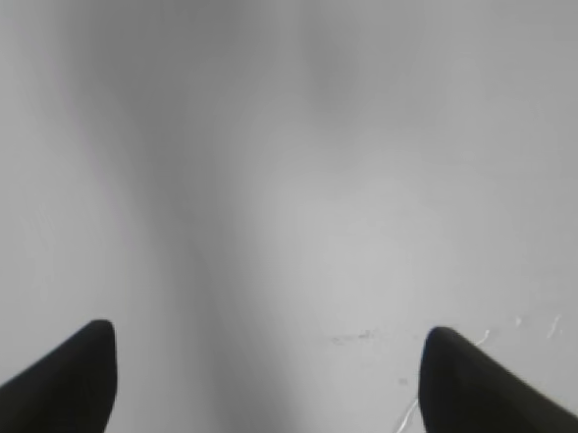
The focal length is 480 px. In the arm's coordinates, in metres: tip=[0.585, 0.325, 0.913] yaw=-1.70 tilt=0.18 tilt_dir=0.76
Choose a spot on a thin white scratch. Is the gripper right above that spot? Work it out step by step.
Thin white scratch: pixel (403, 427)
Spot straight below the gripper: (303, 224)
Offset right in the picture ≈ 0.055 m
Offset up in the picture ≈ -0.110 m
Picture right, in the arm's axes = (cos(yaw), sin(yaw)) = (cos(-1.70), sin(-1.70)) = (-0.129, -0.992)
Picture up, in the arm's axes = (-sin(yaw), cos(yaw)) = (0.992, -0.129)
Move = offset right × picture right + offset up × picture up = 0.055 × (-0.129, -0.992) + (-0.110) × (0.992, -0.129) = (-0.116, -0.040) m
New position = tip + move = (0.585, 0.325) + (-0.116, -0.040) = (0.469, 0.285) m
Length of the move = √((-0.116)² + (-0.040)²) = 0.123 m
Lined up (within 0.02 m)? 0.123 ≥ 0.02, so no
